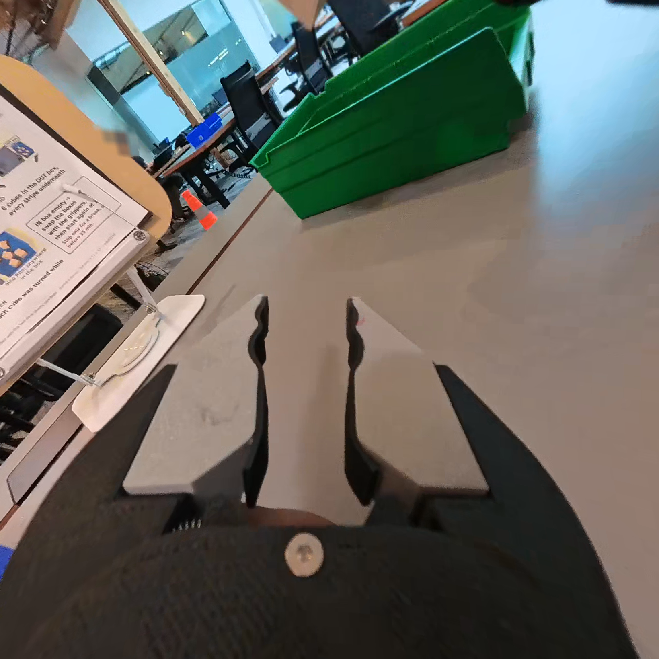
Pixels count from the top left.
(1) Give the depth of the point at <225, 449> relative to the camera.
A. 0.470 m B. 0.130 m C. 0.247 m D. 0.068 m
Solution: D. 0.068 m
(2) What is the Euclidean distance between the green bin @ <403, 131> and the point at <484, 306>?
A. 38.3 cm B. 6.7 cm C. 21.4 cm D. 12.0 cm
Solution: C. 21.4 cm
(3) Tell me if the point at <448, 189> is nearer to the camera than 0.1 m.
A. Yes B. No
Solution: B. No
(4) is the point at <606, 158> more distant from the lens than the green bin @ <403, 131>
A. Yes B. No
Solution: B. No
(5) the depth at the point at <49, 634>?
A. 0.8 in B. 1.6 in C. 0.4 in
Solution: B. 1.6 in
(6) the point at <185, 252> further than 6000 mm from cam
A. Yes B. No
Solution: B. No
